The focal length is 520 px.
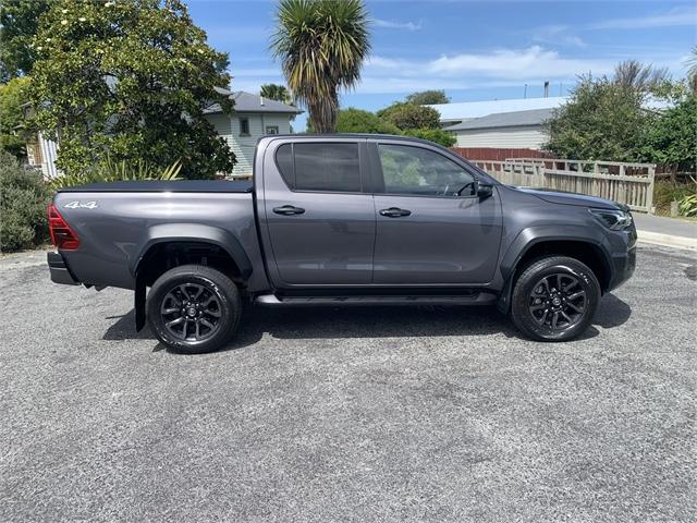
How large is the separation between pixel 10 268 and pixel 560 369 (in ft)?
27.0

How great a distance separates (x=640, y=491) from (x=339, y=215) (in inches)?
114

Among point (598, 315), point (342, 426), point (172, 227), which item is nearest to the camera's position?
point (342, 426)

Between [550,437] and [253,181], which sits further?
[253,181]

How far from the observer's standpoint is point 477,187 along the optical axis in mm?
4539

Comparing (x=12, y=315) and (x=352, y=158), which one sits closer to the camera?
(x=352, y=158)

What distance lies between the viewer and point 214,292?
14.8 feet

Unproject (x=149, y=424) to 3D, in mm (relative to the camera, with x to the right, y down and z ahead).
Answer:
(-1317, 1079, 3471)

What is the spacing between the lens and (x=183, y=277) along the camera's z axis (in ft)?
14.7

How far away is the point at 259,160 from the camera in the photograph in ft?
15.2

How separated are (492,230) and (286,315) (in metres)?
2.36

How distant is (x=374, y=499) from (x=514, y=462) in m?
0.87

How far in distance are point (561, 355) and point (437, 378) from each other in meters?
1.20

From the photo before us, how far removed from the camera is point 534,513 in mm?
2592

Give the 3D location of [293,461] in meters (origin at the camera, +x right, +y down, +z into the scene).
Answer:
(-0.32, 1.16, 3.04)

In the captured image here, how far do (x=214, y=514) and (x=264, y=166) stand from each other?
114 inches

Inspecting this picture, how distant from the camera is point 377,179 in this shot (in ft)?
15.2

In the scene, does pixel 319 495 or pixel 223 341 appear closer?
pixel 319 495

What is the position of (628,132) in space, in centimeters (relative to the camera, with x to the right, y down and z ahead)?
(812, -374, 1516)

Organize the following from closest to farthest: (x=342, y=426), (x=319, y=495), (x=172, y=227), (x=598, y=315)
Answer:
1. (x=319, y=495)
2. (x=342, y=426)
3. (x=172, y=227)
4. (x=598, y=315)

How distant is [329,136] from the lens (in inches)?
186

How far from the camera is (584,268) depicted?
4.61m

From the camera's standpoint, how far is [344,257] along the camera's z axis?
4602mm
